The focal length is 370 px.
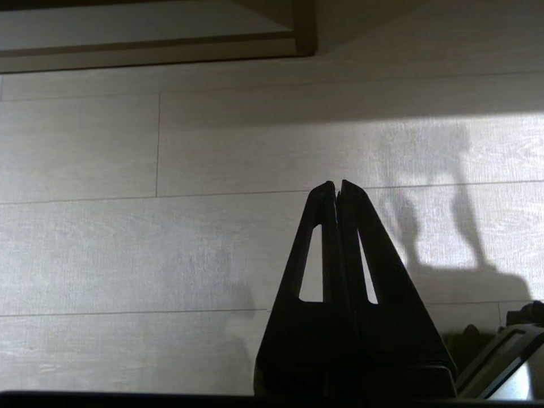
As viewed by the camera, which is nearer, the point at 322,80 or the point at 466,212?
the point at 466,212

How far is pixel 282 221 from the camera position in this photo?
637 mm

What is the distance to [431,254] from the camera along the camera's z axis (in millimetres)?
593

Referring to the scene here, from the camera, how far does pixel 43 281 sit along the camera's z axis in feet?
2.239

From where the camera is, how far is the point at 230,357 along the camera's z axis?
0.615 meters

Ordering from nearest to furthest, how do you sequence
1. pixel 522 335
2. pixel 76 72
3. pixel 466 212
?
1. pixel 522 335
2. pixel 466 212
3. pixel 76 72

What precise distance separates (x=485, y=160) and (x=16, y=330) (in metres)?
0.866

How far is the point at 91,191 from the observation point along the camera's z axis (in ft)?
2.285

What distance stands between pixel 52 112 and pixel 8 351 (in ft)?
1.426

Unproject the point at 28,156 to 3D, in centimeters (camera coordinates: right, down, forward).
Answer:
(-45.0, -8.9, 72.5)

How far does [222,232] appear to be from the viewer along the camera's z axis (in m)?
0.649

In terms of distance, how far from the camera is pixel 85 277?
2.211 ft

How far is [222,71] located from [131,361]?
535mm

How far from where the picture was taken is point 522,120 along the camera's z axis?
603mm

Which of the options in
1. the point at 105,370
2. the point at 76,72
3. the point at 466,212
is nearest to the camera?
the point at 466,212

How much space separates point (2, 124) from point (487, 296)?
925 mm

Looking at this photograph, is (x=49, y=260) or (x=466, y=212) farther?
(x=49, y=260)

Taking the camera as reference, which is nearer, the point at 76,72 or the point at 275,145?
the point at 275,145

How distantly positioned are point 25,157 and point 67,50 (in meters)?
0.214

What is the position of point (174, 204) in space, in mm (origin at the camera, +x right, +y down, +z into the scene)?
(-171, 0, 670)

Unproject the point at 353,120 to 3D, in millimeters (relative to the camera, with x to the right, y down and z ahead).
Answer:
(145, -147, 646)

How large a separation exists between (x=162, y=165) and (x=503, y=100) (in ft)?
2.020

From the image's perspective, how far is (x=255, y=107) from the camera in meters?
0.677
